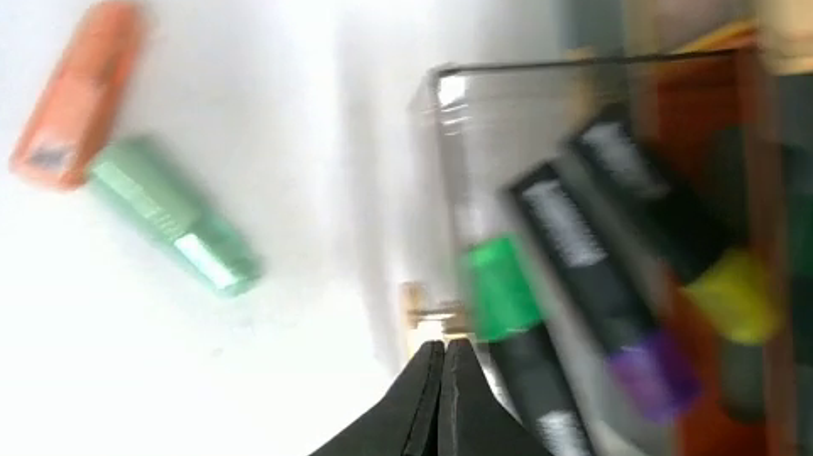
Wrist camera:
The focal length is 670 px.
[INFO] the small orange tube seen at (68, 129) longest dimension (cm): 9
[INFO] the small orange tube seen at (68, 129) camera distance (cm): 28
